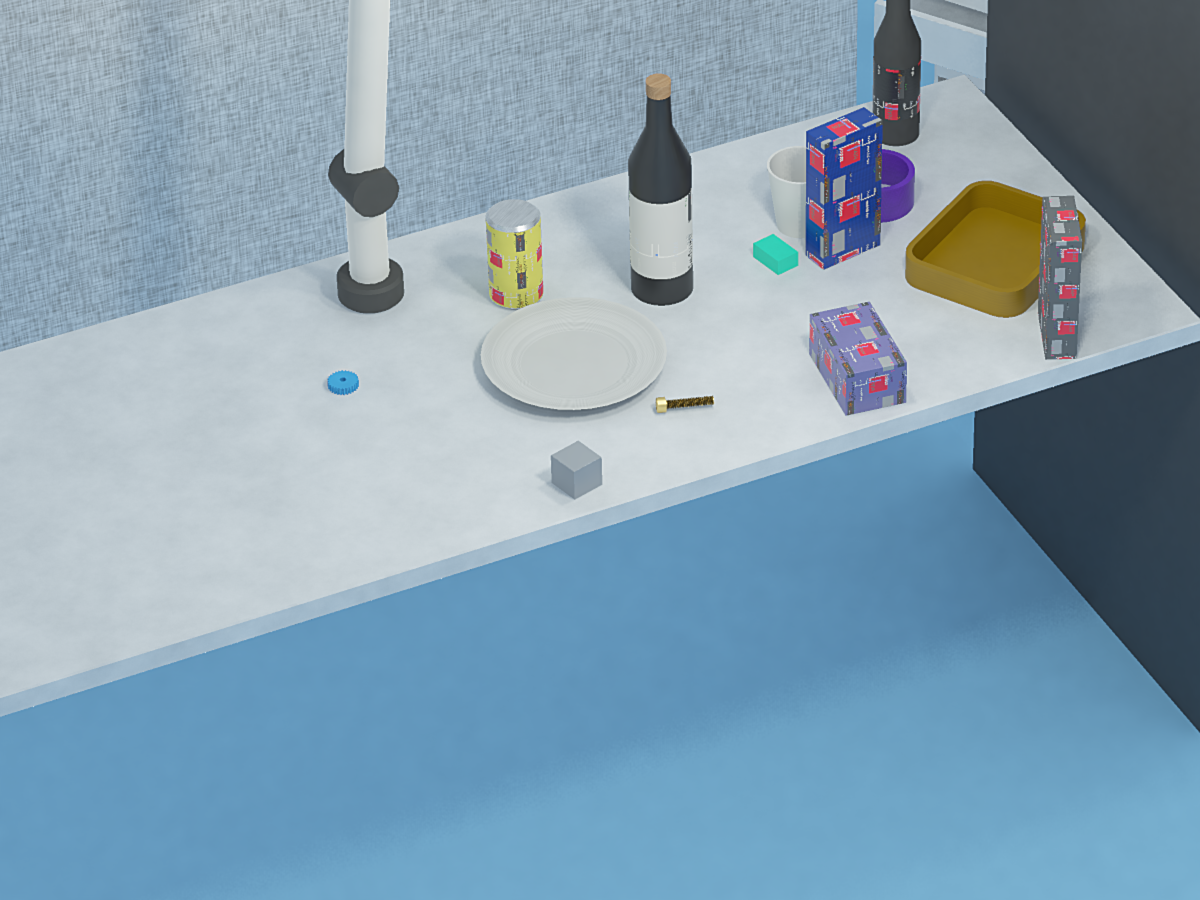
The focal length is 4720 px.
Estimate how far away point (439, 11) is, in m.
6.05
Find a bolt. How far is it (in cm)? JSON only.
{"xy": [681, 402], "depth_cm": 552.2}
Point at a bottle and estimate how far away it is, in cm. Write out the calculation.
Location: (660, 204)
Endpoints: (629, 190), (691, 189)
Apparent size = sqrt((691 - 629)**2 + (190 - 189)**2) = 62 px
Real size ~ 7.4 cm
Distance = focal length * real size / apparent size = 4720 * 7.4 / 62 = 563.4 cm
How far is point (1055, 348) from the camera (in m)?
5.58
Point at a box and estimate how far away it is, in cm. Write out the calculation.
Location: (857, 358)
Endpoints: (823, 378), (891, 338)
Apparent size = sqrt((891 - 823)**2 + (378 - 338)**2) = 79 px
Real size ~ 9.3 cm
Distance = focal length * real size / apparent size = 4720 * 9.3 / 79 = 555.6 cm
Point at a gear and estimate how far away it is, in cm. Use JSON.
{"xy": [343, 382], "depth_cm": 557.2}
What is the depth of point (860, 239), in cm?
575.1
